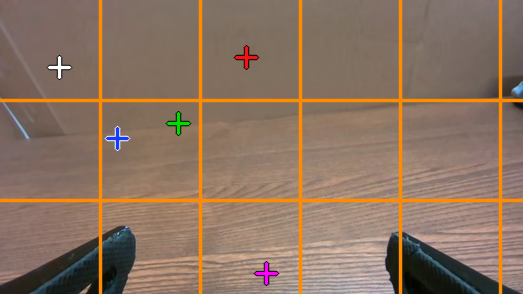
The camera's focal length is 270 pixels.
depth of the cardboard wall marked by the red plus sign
Approximately 21.3 inches.
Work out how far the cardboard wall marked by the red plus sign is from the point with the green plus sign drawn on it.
The distance is about 8.6 inches.
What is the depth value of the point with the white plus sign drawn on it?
20.7 inches.
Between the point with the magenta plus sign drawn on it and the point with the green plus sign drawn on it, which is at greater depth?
The point with the green plus sign drawn on it is more distant.
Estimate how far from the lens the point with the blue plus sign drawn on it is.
About 22.7 inches.
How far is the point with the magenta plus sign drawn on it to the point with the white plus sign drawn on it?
roughly 22.2 inches
